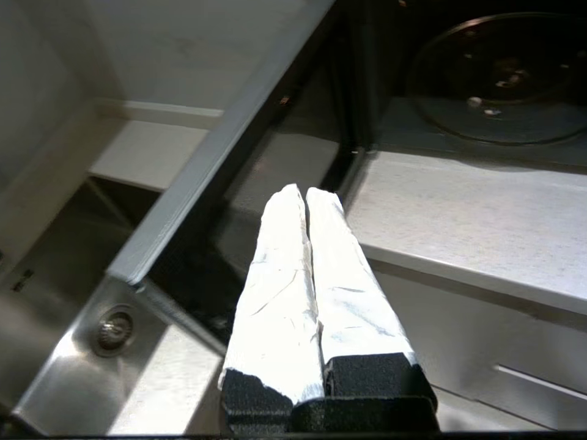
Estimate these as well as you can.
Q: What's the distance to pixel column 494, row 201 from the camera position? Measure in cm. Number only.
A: 54.4
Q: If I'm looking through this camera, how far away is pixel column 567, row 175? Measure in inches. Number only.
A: 21.4
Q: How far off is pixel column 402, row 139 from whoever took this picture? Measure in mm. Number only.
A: 599
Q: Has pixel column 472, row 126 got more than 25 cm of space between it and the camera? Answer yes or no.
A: Yes.
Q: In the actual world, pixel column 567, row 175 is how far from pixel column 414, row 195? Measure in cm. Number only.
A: 19.0
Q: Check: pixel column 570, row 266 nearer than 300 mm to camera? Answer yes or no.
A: No.
